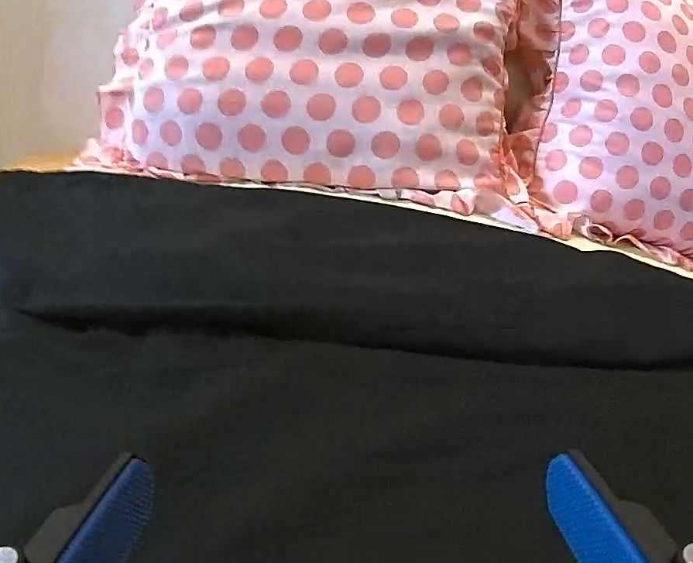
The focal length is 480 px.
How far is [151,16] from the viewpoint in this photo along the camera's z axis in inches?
17.55

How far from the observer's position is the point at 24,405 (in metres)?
0.174

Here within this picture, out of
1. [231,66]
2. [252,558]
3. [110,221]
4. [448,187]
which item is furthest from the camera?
[448,187]

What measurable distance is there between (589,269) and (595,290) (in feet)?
0.138

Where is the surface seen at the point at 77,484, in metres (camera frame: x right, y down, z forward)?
(-0.102, 0.073, 0.145)

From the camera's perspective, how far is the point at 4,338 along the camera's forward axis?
0.672 feet

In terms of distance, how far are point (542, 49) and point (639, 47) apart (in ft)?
0.411

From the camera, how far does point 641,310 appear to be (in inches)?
12.32

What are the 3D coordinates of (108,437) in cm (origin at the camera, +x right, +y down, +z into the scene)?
(-9.8, 6.2, 17.0)

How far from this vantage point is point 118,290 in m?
0.246

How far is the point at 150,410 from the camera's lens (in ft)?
0.613

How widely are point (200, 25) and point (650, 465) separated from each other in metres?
0.526

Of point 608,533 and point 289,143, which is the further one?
point 289,143

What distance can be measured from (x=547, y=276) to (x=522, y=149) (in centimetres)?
26.3

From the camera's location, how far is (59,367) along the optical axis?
7.85 inches

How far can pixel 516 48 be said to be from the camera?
1.728 feet

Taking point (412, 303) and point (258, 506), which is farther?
point (412, 303)

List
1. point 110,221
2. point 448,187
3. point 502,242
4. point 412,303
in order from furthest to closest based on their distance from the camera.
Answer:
point 448,187 > point 502,242 > point 110,221 > point 412,303

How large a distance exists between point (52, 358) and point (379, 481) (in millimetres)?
169

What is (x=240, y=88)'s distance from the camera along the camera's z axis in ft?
1.444

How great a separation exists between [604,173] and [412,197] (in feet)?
0.745

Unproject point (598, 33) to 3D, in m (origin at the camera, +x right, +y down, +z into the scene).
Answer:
(0.289, -0.296, 0.443)

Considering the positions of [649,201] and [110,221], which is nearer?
[110,221]
